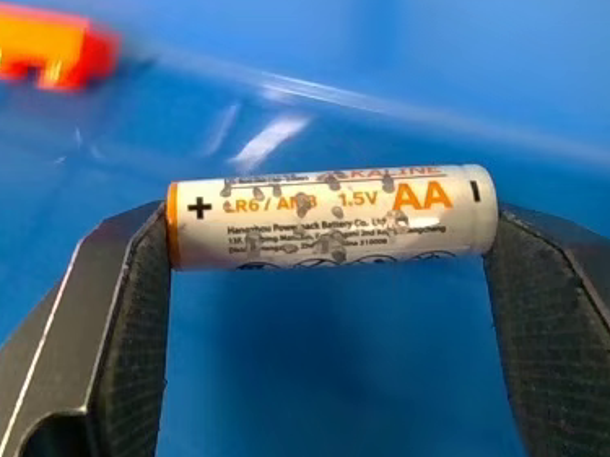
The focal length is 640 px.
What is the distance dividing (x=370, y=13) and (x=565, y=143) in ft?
0.151

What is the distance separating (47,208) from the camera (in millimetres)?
139

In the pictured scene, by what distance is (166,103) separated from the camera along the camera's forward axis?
0.149 meters

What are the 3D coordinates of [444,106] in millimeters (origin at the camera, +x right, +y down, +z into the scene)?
(29, -26, 136)

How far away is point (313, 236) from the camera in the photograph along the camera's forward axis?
0.095 meters

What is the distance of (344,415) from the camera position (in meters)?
0.105

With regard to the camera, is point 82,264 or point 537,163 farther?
point 537,163

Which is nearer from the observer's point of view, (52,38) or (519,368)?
(519,368)

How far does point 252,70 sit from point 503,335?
0.084 metres

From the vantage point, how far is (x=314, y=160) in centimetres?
13.8

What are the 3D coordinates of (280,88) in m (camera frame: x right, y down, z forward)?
(-0.006, -0.032, 0.147)

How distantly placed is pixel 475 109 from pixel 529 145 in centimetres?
1.3

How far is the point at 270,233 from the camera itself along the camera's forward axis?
0.311 ft

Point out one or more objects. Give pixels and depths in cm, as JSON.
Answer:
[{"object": "AA battery", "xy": [332, 217], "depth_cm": 9.5}]

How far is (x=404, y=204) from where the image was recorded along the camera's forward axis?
0.096 meters

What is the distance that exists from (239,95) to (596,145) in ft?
0.245

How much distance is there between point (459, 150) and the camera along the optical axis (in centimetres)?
13.6

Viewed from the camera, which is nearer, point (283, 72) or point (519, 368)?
point (519, 368)
